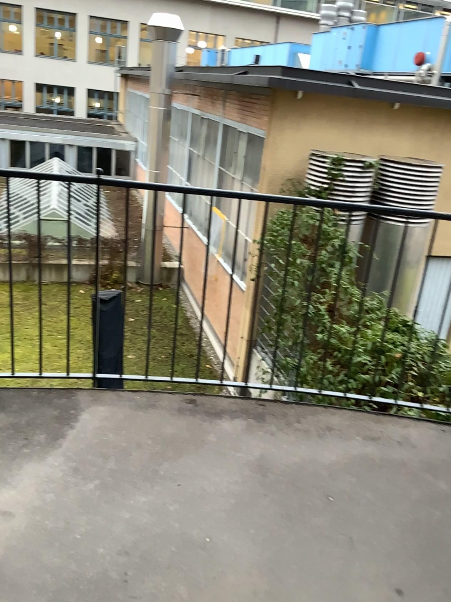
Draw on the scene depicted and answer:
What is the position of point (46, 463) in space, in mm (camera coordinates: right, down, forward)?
(-697, 629, 2204)

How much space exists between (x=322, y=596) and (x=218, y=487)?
57 cm

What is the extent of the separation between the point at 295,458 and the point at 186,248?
1068 mm

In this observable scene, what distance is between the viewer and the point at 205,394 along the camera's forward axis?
282cm

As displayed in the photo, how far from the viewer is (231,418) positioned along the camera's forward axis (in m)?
2.66

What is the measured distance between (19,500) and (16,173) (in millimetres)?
1375

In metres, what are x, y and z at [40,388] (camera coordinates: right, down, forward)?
(-0.88, 0.42, 2.71)

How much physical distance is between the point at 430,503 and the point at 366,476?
0.26 meters

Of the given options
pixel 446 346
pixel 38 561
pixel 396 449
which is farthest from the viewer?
pixel 446 346

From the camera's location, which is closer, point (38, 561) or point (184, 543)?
point (38, 561)

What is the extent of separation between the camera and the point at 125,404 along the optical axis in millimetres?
2671

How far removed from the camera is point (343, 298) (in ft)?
8.94

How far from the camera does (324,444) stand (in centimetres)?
253

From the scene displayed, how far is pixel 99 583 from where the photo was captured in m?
1.72

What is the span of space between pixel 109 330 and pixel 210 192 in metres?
0.82

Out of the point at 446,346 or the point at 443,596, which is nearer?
the point at 443,596

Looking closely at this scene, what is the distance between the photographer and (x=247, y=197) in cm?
252

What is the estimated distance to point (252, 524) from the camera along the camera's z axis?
202 centimetres

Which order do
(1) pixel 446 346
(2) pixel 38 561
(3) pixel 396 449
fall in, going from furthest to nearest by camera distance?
(1) pixel 446 346 → (3) pixel 396 449 → (2) pixel 38 561

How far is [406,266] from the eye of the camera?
2647 millimetres

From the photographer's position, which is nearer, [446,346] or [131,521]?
[131,521]

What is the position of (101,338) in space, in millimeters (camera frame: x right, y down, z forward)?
(-595, 180, 2721)

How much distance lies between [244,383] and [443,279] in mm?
1084
